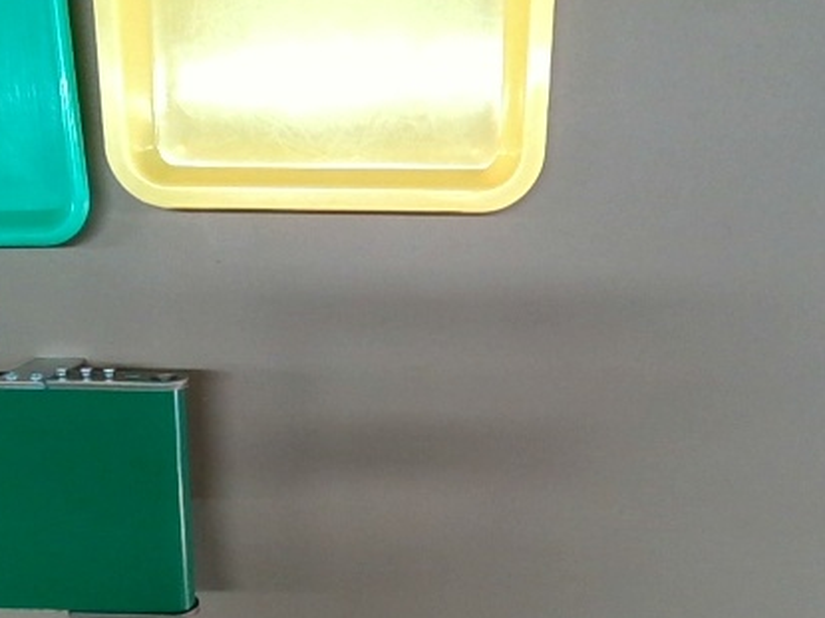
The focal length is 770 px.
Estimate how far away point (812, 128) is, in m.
0.479
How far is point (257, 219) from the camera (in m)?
0.497
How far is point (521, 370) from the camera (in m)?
0.521
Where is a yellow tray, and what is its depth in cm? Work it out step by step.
Location: (307, 58)
Edge pixels: (100, 60), (549, 60)
Size in the image = 549 - 100 = 449 px
Actual size ~ 26.4 cm
Distance from the camera = focal length * actual size / size in the image = 770 * 26.4 / 449 = 45.3 cm
